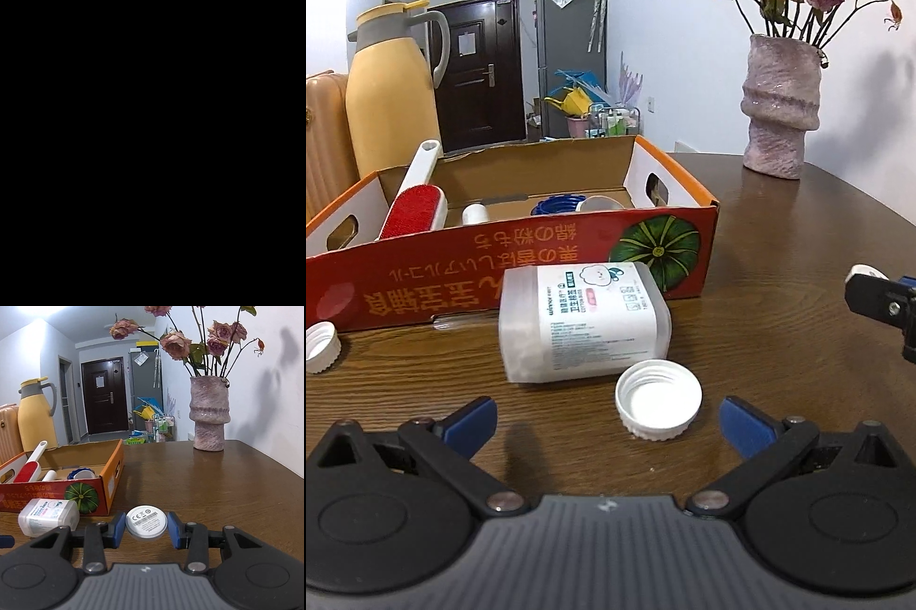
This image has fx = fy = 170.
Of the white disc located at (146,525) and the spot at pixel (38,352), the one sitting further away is the spot at pixel (38,352).
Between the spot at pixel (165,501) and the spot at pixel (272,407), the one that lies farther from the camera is the spot at pixel (272,407).
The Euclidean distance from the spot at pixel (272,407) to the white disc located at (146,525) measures 1.8 ft.
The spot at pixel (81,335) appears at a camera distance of 10.7 ft.
